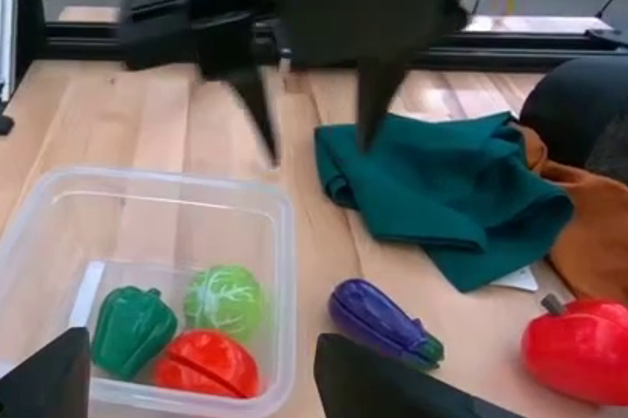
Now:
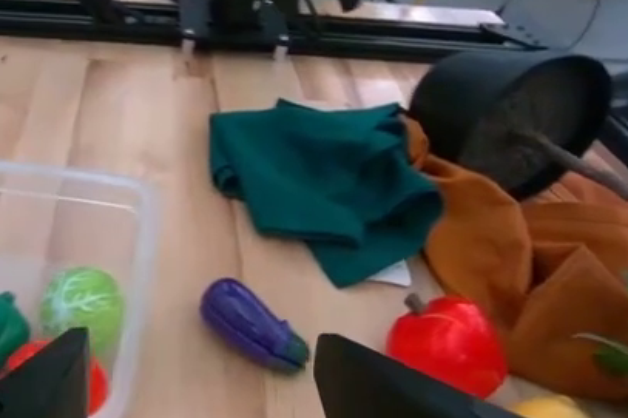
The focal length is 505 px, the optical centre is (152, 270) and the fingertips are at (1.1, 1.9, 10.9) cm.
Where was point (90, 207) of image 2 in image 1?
[222, 211]
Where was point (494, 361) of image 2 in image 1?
out of view
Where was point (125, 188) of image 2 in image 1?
[258, 193]
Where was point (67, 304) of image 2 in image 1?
[214, 295]
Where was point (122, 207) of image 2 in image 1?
[252, 211]
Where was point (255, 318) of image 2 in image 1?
[386, 316]
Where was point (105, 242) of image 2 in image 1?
[231, 245]
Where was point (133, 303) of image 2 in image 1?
[271, 297]
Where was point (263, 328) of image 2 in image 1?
[396, 325]
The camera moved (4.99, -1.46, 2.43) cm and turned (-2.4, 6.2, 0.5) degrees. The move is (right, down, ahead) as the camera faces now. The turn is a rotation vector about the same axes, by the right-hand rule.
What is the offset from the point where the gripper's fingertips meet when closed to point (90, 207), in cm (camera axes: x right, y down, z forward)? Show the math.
In image 1: (222, 211)
Lens distortion: small
Without the rotation = (222, 211) rotated by (2.4, -6.2, -0.5) degrees = (167, 190)
Shift in x = 167 - 90 = 77 px
Pixels from centre = 167 - 152 = 15 px
Depth = (focal length * move right - pixels from centre * move ahead) / shift = (505 * 4.99 - 15 * 2.43) / 77 = (2519.95 - 36.45) / 77 = 2483.5 / 77 = 32.3 cm
Right of the camera = (x - centre x) * depth / focal length = (90 - 152) * 32.3 / 505 = -4.0 cm
Down from the camera = (y - centre y) * depth / focal length = (207 - 270) * 32.3 / 505 = -4.0 cm
Offset = (right, down, depth) - fingertips = (-4.0, -4.0, 32.3) - (1.1, 1.9, 10.9) = (-5.1, -5.9, 21.4) cm
Between the fingers? no
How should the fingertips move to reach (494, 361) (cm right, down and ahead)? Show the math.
In image 1: out of view, so can't triangulate
Estimated depth: about 27.6 cm
Right of the camera: about 19.0 cm
Down from the camera: about 5.1 cm
Offset = (right, down, depth) - fingertips = (19.0, 5.1, 27.6) - (1.1, 1.9, 10.9) = (17.9, 3.2, 16.7) cm
Between the fingers? no
